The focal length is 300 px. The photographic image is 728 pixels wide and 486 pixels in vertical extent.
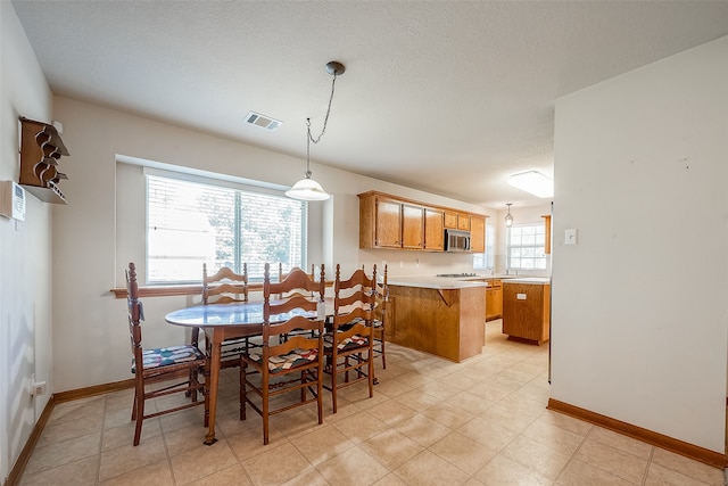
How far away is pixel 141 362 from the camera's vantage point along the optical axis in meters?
1.96

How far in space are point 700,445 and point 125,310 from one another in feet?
14.4

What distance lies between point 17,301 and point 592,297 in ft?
12.3

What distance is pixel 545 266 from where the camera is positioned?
6.62m

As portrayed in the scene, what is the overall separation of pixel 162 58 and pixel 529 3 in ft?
7.48

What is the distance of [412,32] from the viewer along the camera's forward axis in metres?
1.79

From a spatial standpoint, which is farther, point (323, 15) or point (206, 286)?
point (206, 286)

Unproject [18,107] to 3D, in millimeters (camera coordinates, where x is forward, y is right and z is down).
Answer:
(1773, -2023, -793)

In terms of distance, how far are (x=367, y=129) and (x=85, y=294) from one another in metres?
2.98

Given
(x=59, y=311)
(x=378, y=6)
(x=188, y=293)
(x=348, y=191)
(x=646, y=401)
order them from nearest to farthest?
(x=378, y=6) → (x=646, y=401) → (x=59, y=311) → (x=188, y=293) → (x=348, y=191)

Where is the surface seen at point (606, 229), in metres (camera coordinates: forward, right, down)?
(2.22, 1.78, -0.10)

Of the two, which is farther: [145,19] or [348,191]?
[348,191]

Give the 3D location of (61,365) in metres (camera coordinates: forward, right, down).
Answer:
(2.49, -2.48, 1.01)

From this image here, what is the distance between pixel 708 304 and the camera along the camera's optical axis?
184 centimetres

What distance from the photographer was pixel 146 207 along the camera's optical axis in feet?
10.1

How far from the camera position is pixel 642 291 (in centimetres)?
207

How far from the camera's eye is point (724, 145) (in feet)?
5.92

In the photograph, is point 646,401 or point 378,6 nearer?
point 378,6

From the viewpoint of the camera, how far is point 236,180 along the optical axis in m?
3.62

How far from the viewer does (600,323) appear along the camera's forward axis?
224cm

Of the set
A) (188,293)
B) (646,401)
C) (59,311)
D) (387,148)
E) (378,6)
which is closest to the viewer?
(378,6)

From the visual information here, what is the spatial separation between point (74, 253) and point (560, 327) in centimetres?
408

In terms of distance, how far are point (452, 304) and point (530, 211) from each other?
15.2 feet
